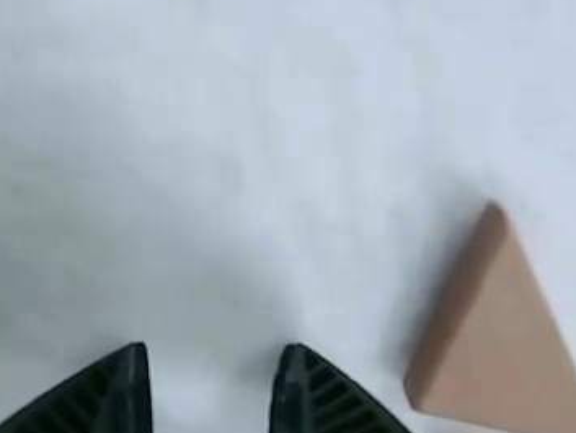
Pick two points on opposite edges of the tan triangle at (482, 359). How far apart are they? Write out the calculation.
Physical size ≈ 2.5 cm
Edge pixels: (405, 394), (557, 326)
Size in the image = sqrt((557 - 405)^2 + (394 - 326)^2) = 167 px
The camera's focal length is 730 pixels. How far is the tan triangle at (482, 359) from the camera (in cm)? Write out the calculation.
Depth = focal length * physical size / size in the image = 730 * 2.5 / 167 = 10.9 cm
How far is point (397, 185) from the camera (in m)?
0.107
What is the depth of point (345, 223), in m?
0.110
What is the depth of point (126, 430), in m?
0.112
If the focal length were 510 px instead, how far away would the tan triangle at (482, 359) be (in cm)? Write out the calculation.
Depth = focal length * physical size / size in the image = 510 * 2.5 / 167 = 7.6 cm
